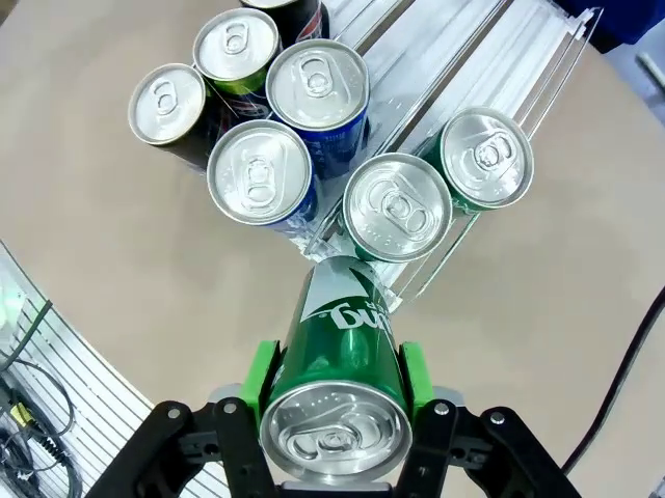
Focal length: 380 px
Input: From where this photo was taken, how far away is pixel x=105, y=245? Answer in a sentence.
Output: From where the picture was taken, pixel x=105, y=245 is about 32.7 centimetres away.
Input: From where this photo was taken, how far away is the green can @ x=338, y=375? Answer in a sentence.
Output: From where the picture was taken, the green can @ x=338, y=375 is about 10.8 centimetres away.
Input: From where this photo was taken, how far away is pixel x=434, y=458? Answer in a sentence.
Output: From where the picture was taken, pixel x=434, y=458 is about 8.1 centimetres away.
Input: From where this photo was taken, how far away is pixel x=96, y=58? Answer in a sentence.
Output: From where the picture was taken, pixel x=96, y=58 is about 31.7 centimetres away.
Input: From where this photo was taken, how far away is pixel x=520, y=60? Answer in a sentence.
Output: From where the picture was taken, pixel x=520, y=60 is about 29.2 centimetres away.
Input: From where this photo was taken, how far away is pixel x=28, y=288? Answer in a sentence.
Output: From where the picture was taken, pixel x=28, y=288 is about 47.5 centimetres away.
